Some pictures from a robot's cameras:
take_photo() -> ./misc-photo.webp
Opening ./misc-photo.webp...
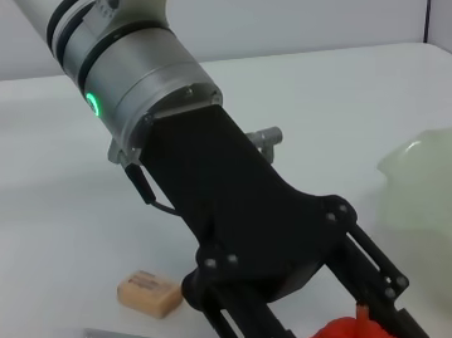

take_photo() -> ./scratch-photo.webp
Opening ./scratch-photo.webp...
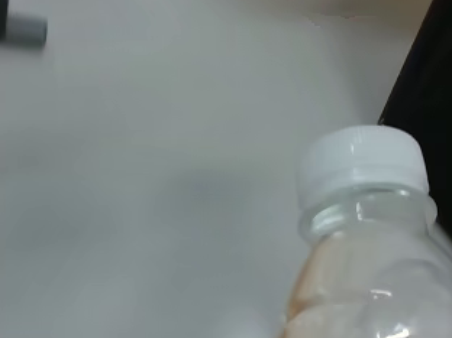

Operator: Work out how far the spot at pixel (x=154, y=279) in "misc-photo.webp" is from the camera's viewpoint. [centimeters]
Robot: 44.7cm
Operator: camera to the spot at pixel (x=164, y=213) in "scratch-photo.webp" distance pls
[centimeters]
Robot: 33.4cm
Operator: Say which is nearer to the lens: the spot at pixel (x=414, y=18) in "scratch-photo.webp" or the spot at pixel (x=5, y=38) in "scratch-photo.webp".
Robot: the spot at pixel (x=5, y=38) in "scratch-photo.webp"
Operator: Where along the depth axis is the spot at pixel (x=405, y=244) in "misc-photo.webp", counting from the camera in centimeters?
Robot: 50.2cm
